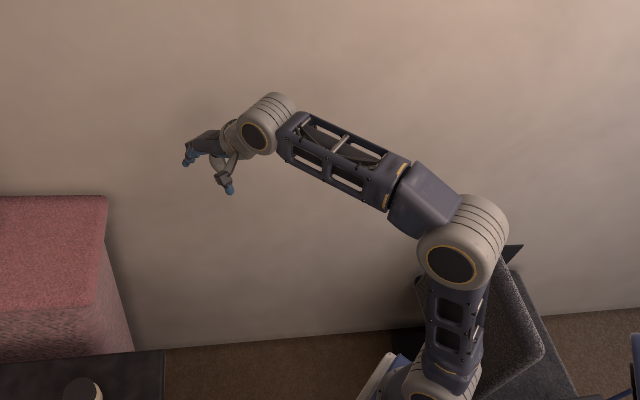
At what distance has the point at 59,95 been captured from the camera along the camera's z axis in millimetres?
886

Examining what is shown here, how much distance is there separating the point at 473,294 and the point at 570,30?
26.05 inches

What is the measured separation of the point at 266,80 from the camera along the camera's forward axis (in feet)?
3.080

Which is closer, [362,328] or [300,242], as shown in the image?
[300,242]

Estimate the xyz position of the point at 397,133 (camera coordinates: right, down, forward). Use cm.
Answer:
(18.4, -15.8, 112.2)

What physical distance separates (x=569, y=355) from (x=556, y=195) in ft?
3.669

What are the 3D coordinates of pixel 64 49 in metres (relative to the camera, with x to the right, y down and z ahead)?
(-0.442, -0.260, 0.817)

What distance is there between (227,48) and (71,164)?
450 mm

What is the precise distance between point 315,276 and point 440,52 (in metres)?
0.894

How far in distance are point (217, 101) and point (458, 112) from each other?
55.0cm

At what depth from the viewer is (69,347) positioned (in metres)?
1.134

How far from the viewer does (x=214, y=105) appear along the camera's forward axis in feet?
3.168

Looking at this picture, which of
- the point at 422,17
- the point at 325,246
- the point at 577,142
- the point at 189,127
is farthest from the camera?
the point at 325,246

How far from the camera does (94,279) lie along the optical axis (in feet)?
3.232

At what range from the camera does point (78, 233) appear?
103.8 centimetres

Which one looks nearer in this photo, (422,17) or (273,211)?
(422,17)

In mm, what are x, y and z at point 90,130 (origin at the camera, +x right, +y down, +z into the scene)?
(-468, -142, 963)

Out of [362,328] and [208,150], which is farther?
[362,328]

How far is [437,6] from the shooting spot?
87.3 cm

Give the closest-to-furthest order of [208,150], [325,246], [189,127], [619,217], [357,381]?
1. [208,150]
2. [189,127]
3. [325,246]
4. [619,217]
5. [357,381]

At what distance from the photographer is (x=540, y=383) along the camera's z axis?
152.2 cm

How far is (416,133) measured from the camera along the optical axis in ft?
3.716

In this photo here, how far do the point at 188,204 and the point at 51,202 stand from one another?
30.3 centimetres
